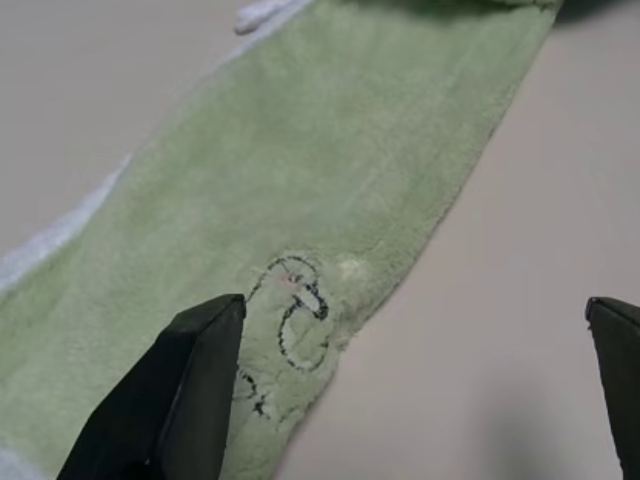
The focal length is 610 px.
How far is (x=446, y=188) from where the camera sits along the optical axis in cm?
20.7

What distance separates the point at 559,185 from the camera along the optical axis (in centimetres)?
20.8

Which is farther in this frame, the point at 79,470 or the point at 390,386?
the point at 390,386

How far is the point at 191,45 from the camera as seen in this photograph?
10.87 inches

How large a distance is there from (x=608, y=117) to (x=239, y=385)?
0.170 metres

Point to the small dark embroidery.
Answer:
[288,314]

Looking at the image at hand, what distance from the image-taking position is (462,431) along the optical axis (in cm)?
15.8

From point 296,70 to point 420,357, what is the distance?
0.127 metres

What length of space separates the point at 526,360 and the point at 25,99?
22.9cm

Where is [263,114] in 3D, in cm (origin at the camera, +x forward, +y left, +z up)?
(22.6, 2.0, 4.6)

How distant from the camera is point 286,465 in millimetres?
159

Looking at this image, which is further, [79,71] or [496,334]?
[79,71]

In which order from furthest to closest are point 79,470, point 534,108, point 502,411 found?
point 534,108
point 502,411
point 79,470

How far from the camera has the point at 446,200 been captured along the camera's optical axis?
8.08 inches

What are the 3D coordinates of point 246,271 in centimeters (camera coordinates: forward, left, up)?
(18.1, 2.1, -0.9)

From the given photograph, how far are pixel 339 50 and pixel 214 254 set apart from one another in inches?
4.34

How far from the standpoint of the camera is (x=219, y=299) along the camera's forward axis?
0.393 ft

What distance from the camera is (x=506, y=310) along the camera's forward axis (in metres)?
0.180
